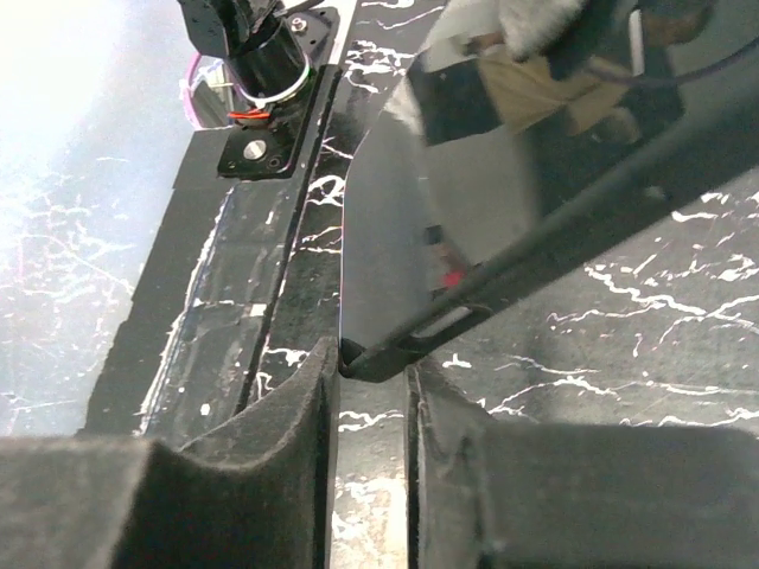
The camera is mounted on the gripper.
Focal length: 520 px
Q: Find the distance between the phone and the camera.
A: Roughly 7 centimeters.
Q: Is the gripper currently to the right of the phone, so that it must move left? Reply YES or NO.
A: NO.
